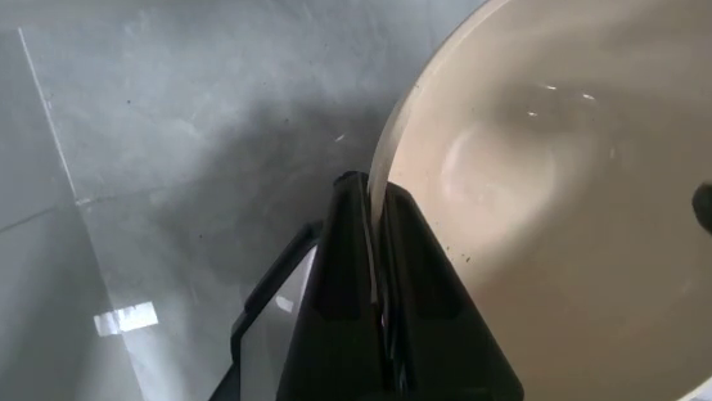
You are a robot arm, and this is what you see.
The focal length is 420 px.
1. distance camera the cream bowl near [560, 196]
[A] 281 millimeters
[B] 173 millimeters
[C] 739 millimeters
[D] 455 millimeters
[B]
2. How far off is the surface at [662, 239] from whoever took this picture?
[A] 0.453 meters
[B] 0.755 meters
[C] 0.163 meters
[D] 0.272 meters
[C]
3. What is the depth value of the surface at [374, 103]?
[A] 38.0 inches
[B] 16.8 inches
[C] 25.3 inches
[C]
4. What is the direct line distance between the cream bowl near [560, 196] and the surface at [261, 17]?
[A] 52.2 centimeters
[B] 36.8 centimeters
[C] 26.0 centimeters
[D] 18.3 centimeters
[A]
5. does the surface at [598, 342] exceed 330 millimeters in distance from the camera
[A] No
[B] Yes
[A]
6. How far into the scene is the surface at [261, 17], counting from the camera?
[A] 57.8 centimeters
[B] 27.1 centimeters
[A]
